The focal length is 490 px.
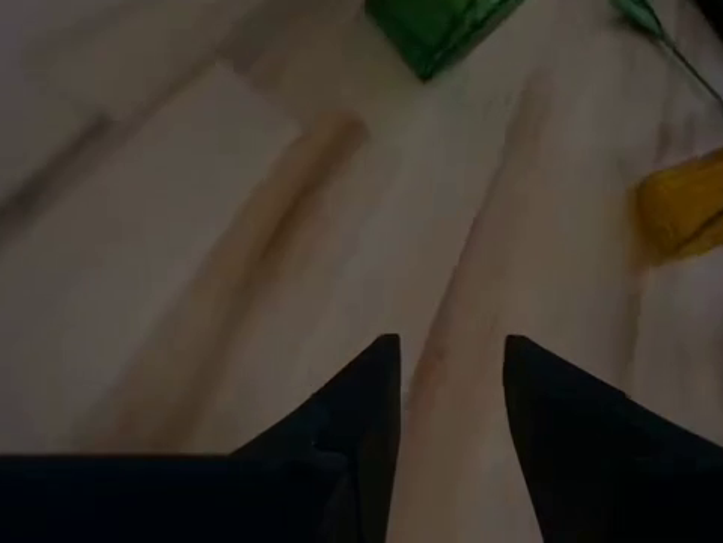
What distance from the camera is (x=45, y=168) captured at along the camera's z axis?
0.525 feet

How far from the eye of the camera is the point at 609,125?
350 mm

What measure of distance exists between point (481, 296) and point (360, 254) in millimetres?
68

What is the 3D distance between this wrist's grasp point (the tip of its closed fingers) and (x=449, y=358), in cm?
11.0

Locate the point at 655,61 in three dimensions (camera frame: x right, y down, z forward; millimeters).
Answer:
(276, -198, 431)

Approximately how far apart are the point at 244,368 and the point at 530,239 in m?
0.173

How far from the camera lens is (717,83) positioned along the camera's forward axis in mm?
505

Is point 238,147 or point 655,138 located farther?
point 655,138

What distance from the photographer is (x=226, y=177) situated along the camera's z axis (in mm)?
188

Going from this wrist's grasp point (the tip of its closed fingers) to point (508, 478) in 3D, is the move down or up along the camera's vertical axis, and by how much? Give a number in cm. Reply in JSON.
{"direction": "down", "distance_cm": 7.3}

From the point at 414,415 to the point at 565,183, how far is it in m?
0.188

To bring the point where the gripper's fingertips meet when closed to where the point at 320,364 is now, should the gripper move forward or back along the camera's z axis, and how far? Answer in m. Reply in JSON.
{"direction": "forward", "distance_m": 0.077}

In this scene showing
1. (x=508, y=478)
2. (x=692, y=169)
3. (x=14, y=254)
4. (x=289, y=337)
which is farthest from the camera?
(x=692, y=169)

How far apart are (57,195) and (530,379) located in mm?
150

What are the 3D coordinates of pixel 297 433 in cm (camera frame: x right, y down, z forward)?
(-0.8, 2.1, 6.4)

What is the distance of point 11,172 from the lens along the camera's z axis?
15.5 centimetres

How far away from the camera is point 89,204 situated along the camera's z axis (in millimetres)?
163

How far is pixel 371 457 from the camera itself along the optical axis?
0.069 metres

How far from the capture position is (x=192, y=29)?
0.199 meters

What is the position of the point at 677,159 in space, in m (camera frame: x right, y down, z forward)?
(0.273, -0.098, 0.396)

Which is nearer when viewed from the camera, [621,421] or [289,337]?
[621,421]

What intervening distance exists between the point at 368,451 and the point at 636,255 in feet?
1.035

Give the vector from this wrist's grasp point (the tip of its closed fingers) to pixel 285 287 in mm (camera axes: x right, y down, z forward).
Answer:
(-49, -14, 79)

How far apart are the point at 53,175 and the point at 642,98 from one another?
0.423m

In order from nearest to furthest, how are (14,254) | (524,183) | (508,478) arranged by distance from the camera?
(14,254) → (508,478) → (524,183)

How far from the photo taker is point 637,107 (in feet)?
1.262
